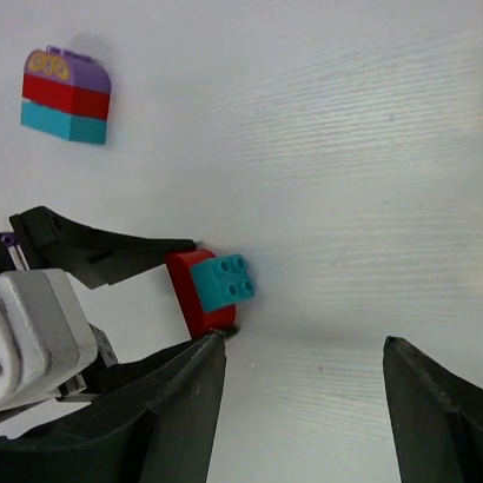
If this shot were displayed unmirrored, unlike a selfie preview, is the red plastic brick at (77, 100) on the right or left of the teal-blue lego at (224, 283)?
Left
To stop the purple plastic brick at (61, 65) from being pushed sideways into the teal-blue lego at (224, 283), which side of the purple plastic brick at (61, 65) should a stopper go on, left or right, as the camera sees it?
Right
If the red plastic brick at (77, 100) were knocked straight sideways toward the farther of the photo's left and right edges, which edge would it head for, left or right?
Right
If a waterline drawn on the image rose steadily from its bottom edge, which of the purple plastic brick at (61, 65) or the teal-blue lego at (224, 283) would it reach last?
The purple plastic brick
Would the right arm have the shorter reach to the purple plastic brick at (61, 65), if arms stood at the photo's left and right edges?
No
